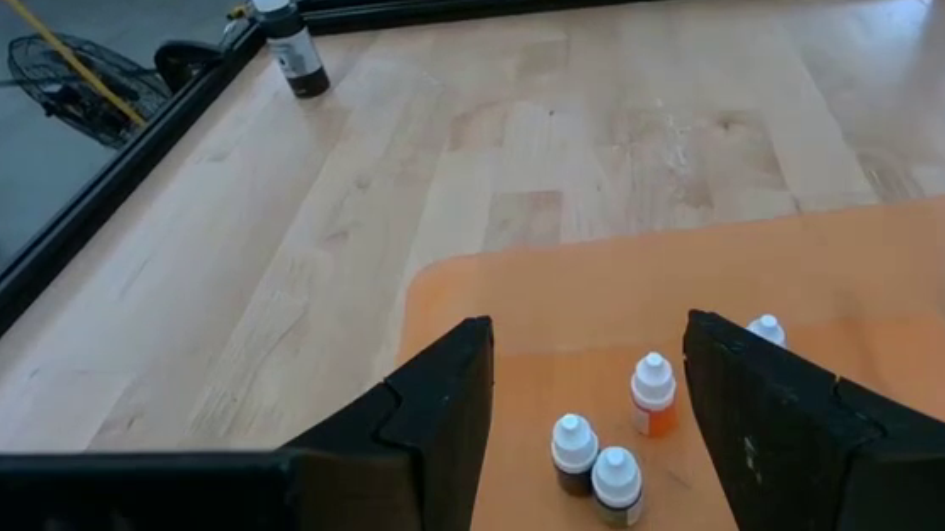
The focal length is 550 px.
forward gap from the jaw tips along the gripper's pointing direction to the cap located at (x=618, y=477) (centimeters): 5.5
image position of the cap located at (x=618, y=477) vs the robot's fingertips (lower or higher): lower
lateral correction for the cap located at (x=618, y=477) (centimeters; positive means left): -1.9
